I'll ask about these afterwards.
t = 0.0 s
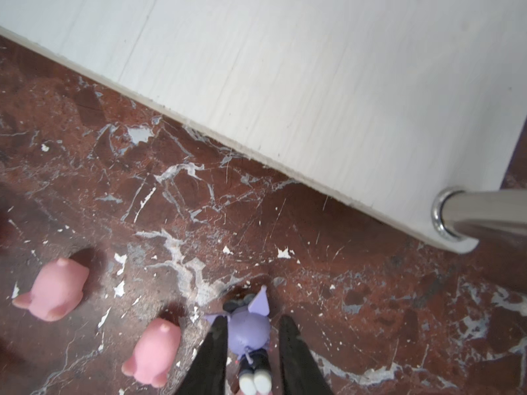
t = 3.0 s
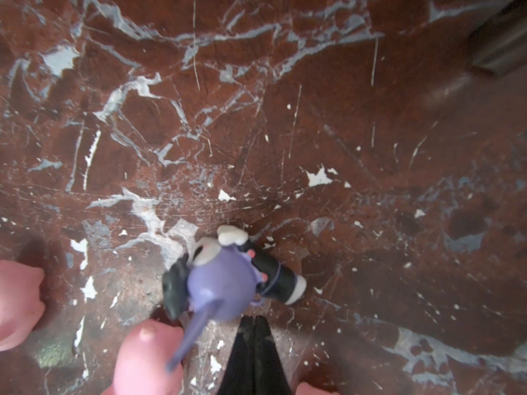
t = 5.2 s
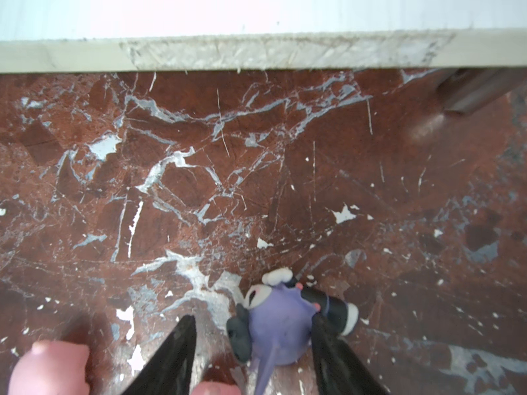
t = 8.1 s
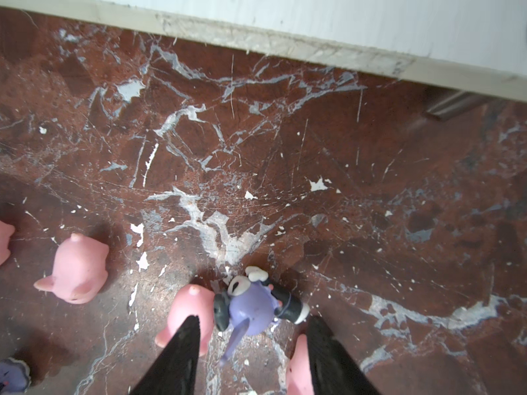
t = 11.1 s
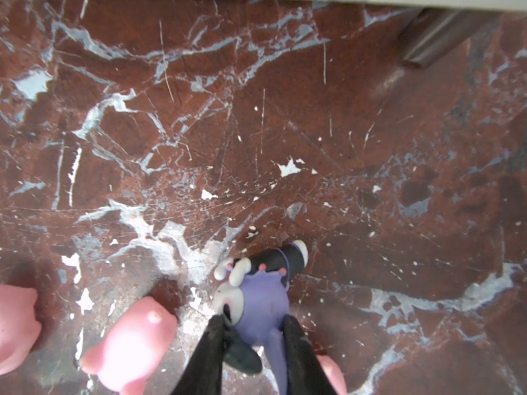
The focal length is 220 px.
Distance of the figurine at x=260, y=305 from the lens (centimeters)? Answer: The distance from the camera to the figurine at x=260, y=305 is 8.8 cm.
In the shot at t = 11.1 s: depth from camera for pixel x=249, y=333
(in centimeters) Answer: The distance between the lens and pixel x=249, y=333 is 8.3 cm.
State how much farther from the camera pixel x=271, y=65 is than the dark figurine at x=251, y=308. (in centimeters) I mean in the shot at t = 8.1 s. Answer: Behind the dark figurine at x=251, y=308, at a greater camera distance, sits pixel x=271, y=65, by 3.5 cm.
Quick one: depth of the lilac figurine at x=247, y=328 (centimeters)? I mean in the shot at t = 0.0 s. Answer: The lilac figurine at x=247, y=328 lies at roughly 16.4 cm from the camera.
